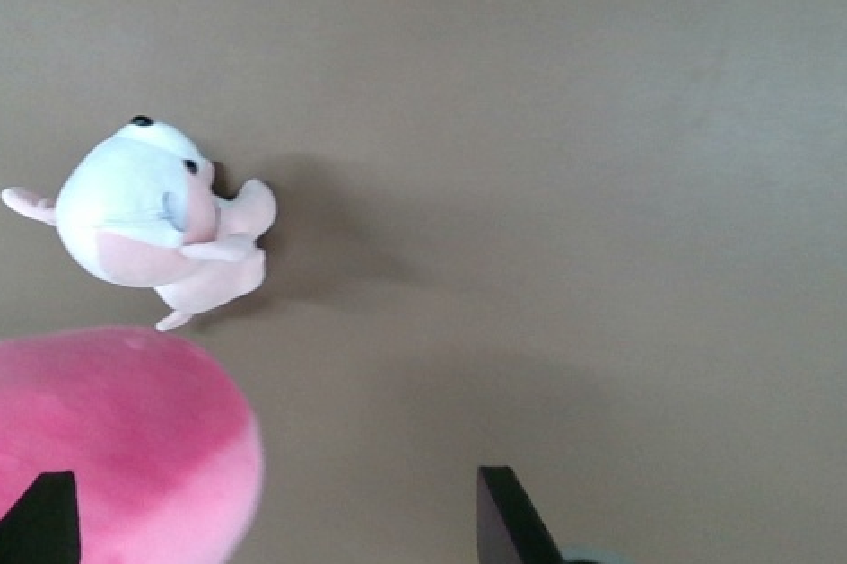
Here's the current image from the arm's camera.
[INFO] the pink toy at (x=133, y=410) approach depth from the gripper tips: 102 mm
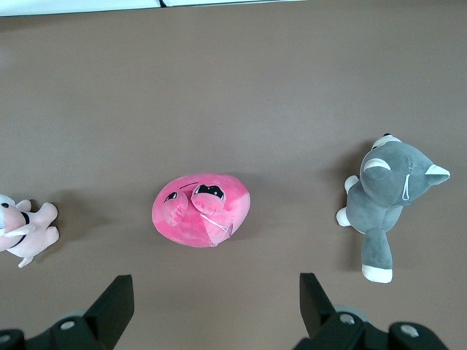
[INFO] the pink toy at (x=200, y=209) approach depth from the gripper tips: 285 mm
